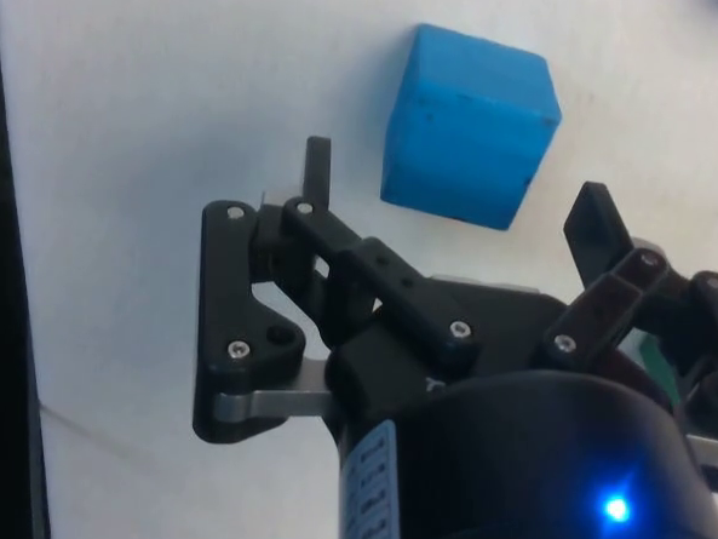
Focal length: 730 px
Prompt: Distance from camera to the surface at (x=35, y=331): does it exceed 25 cm?
Response: Yes

Prompt: Can you tell how far the surface at (x=550, y=439) is from the camera (cm)?
Response: 10.9

Prompt: So how far is the surface at (x=49, y=238) from the surface at (x=35, y=331) (cm)?
Response: 6.7

Prompt: From where this photo was taken, how far away is the surface at (x=49, y=238) (cm)?
Response: 35.5

Prompt: how about the surface at (x=144, y=269), is it farther than 20 cm from the camera
Response: Yes

Prompt: Which one is closer up, the surface at (x=315, y=18) or the surface at (x=58, y=194)?
Response: surface at (x=315, y=18)

